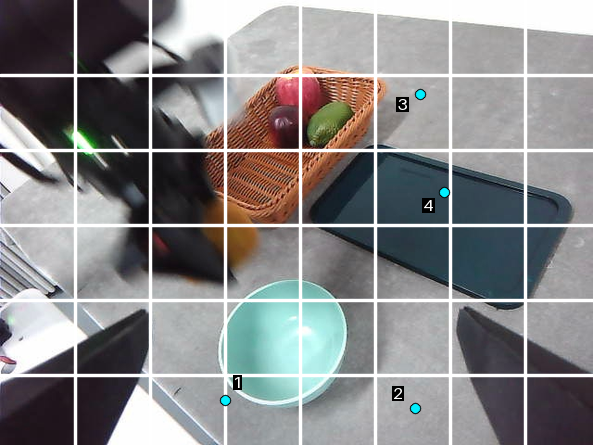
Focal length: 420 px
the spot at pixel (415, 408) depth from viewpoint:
36.7 cm
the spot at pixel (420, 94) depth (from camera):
65.9 cm
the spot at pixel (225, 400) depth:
41.2 cm
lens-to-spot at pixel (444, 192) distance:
51.3 cm
